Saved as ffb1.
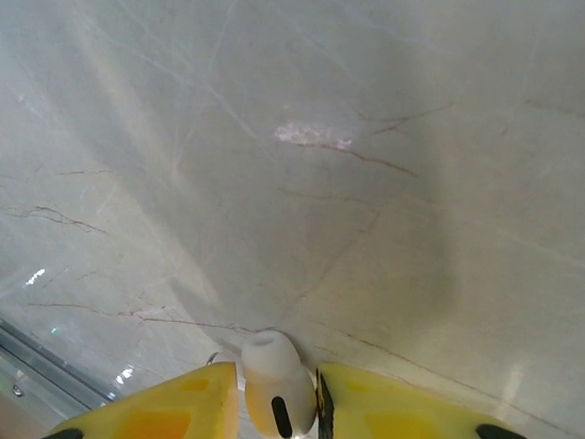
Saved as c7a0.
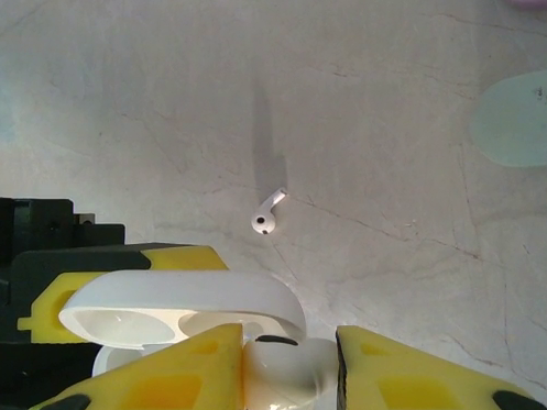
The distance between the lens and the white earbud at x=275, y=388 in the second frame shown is 8 cm.
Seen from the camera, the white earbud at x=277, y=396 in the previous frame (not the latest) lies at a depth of 9 cm.
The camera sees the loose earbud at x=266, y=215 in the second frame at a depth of 27 cm.
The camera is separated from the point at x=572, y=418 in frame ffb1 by 7 cm.
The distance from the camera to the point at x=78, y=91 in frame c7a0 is 39 cm.
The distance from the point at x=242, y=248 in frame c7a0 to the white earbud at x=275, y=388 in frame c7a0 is 22 cm.
